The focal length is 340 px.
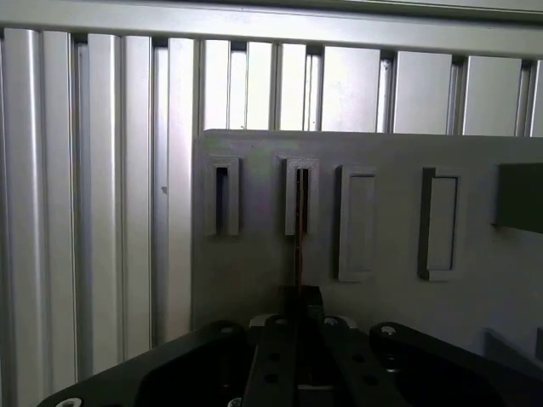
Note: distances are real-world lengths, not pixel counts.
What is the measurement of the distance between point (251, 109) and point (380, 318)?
13.1cm

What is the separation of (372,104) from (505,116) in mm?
75

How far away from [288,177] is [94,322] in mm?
131

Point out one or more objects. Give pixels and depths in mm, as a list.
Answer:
- tray (392,287): 179 mm
- ribbed counter (101,212): 175 mm

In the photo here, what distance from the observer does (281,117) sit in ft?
0.58

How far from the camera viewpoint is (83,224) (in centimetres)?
17.6

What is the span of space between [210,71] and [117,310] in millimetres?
136

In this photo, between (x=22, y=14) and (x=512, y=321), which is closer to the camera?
(x=22, y=14)

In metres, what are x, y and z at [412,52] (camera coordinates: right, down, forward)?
(0.075, -0.080, 0.177)

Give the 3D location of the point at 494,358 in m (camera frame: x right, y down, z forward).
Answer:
(0.120, 0.083, 0.178)

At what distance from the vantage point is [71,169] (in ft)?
0.57

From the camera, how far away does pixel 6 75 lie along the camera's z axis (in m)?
0.17

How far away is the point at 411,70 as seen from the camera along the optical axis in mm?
178

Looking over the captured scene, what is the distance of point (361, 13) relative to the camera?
6.96 inches

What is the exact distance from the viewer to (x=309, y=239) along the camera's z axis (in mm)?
174

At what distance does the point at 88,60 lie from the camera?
6.68 inches
